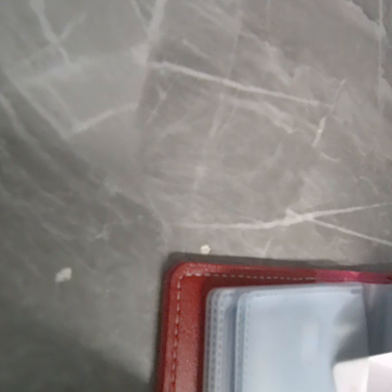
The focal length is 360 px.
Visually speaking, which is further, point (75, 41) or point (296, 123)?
point (296, 123)

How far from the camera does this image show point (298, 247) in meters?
0.12

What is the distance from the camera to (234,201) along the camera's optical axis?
0.346 ft

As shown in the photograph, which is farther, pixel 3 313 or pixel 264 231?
pixel 264 231

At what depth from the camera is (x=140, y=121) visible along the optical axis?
90 millimetres

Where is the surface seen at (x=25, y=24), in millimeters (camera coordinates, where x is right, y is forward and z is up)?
(-35, 77, 32)

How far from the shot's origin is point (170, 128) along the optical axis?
9.5cm

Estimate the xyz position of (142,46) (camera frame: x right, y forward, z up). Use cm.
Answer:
(-1.3, 9.2, 3.3)

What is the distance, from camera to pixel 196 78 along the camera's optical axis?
0.329 ft

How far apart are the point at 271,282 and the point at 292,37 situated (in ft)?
0.24

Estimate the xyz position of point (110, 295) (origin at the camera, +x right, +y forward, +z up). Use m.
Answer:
(-0.021, 0.083, -0.023)

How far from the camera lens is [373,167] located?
5.72 inches

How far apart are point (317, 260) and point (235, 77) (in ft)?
0.21

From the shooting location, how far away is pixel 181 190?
9.6 cm

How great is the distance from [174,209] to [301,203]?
1.93 inches

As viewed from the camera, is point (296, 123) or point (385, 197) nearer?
point (296, 123)

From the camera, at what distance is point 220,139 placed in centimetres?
10.4

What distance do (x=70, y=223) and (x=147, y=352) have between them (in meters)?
0.04

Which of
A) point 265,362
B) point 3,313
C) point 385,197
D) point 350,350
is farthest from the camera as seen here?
point 385,197

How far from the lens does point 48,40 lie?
0.261 feet

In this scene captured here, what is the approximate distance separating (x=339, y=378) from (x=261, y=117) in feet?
0.27

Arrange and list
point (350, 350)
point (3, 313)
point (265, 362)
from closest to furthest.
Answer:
point (3, 313)
point (265, 362)
point (350, 350)
